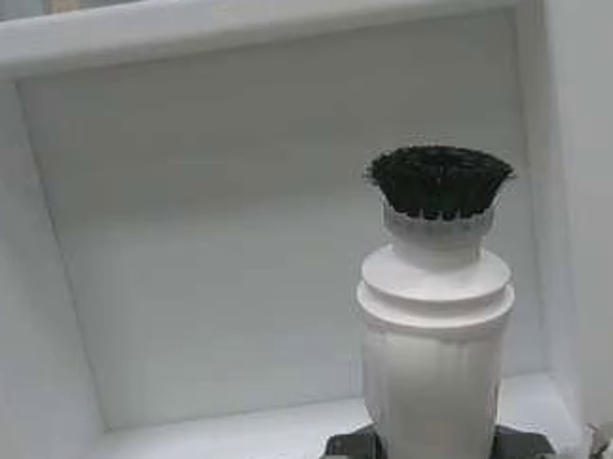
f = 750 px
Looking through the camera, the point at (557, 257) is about 336 millimeters away.
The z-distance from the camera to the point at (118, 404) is 425 millimeters.
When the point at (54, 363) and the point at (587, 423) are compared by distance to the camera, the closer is the point at (587, 423).
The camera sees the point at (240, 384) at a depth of 421 millimeters.
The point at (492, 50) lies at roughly 391 millimeters from the camera.
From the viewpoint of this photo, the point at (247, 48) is 401 millimeters away.
